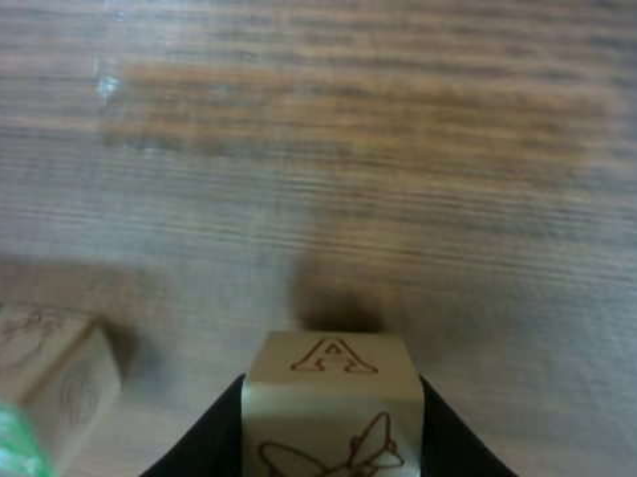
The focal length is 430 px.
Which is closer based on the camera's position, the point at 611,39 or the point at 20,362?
the point at 611,39

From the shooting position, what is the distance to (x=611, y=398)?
0.333ft

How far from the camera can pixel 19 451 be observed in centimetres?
10.3

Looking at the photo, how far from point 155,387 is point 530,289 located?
0.355 feet

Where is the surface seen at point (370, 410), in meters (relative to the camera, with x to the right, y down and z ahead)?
(0.009, 0.030, 0.074)

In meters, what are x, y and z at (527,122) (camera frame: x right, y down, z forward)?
(0.036, -0.020, 0.073)

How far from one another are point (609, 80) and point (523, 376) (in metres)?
0.069

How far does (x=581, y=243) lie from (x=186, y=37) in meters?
0.084

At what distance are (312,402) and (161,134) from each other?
0.194 ft

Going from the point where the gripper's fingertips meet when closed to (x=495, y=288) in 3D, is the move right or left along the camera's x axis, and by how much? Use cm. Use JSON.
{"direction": "right", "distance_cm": 3.5}

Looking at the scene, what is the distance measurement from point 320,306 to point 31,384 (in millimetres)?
69

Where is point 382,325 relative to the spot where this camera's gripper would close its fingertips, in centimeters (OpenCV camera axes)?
(1.3, -1.4, 0.7)

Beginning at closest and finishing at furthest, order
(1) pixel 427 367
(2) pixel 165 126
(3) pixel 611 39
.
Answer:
(3) pixel 611 39, (2) pixel 165 126, (1) pixel 427 367

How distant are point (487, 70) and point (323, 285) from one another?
55 mm

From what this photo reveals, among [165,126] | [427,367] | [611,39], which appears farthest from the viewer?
[427,367]

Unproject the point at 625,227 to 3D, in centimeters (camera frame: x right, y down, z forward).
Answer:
(5.8, -0.2, 7.9)

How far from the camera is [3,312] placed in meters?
0.120

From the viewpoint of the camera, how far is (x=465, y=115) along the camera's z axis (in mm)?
74

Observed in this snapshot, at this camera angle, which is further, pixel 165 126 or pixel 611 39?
pixel 165 126

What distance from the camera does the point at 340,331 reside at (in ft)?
0.347

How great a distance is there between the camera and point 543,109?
71 millimetres

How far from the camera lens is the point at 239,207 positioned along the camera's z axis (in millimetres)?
92

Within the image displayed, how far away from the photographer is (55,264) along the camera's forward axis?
4.38 inches

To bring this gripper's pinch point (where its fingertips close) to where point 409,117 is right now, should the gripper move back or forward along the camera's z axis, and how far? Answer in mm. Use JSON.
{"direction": "back", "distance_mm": 19}

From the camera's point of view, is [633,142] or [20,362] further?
[20,362]

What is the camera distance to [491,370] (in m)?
0.103

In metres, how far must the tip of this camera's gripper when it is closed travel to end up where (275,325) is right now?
0.023
